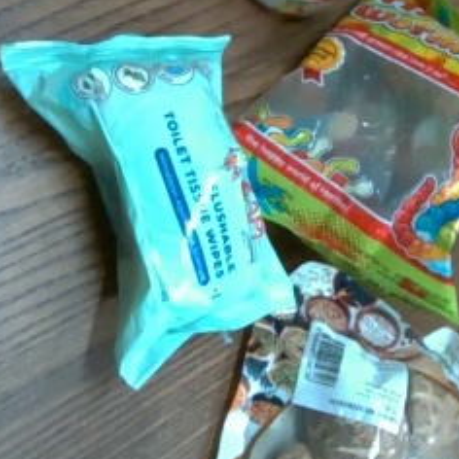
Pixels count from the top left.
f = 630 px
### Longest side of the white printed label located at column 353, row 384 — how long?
1.9 in.

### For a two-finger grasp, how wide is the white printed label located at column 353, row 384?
1.2 in.

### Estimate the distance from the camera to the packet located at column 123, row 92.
8.5 in.

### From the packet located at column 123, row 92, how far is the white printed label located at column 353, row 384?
5.8 in.

